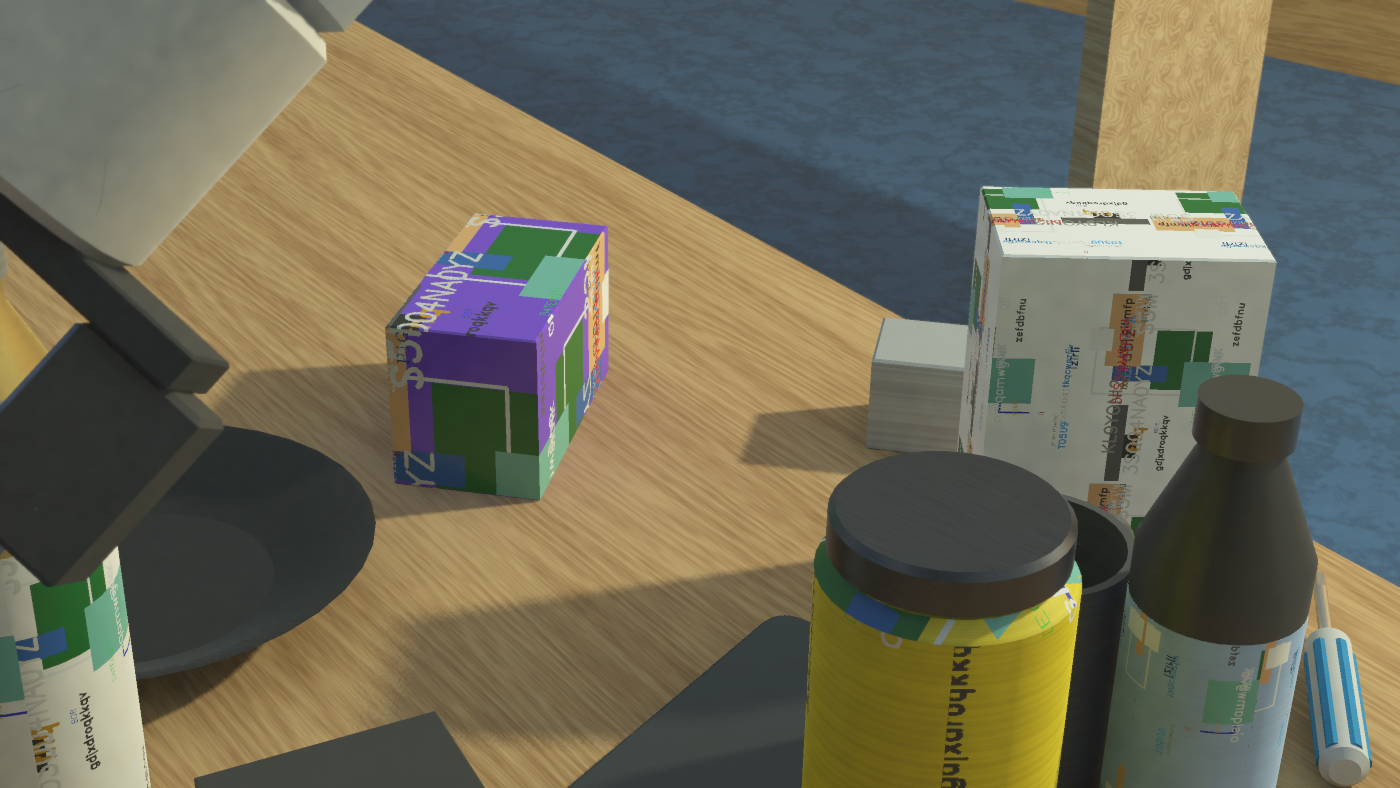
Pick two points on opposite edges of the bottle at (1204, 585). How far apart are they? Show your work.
Physical size: about 5.3 cm
Endpoints: (1129, 574), (1310, 601)
Size in pixels = sqrt((1310 - 1129)^2 + (601 - 574)^2) = 183 px
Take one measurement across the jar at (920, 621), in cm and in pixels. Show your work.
Physical size: about 7.2 cm
Endpoints: (811, 616), (1076, 630)
Size in pixels = sqrt((1076 - 811)^2 + (630 - 616)^2) = 265 px
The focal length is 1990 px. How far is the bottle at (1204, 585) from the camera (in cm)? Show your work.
Distance from the camera = focal length * physical size / size in pixels = 1990 * 5.3 / 183 = 57.6 cm
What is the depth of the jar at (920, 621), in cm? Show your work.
Distance from the camera = focal length * physical size / size in pixels = 1990 * 7.2 / 265 = 54.1 cm
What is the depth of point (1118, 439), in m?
0.728
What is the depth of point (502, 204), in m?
1.140
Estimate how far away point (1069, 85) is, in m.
3.417
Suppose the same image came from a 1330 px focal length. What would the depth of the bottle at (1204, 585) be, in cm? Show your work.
Distance from the camera = focal length * physical size / size in pixels = 1330 * 5.3 / 183 = 38.5 cm
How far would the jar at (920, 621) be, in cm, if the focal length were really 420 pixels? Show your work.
Distance from the camera = focal length * physical size / size in pixels = 420 * 7.2 / 265 = 11.4 cm
